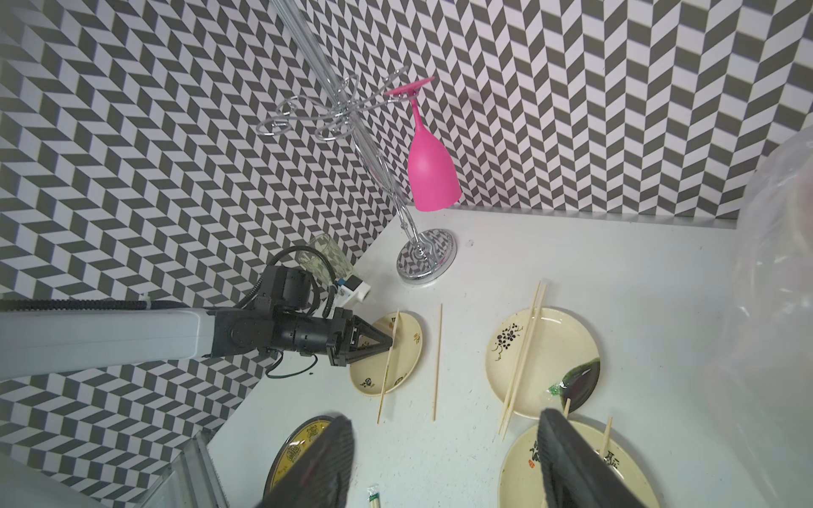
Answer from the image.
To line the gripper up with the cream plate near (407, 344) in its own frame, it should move 34 mm left and 264 mm down.
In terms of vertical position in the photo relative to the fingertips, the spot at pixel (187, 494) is further down.
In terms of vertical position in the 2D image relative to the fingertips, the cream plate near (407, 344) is further up.
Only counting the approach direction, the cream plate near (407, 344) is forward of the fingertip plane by 338 mm.
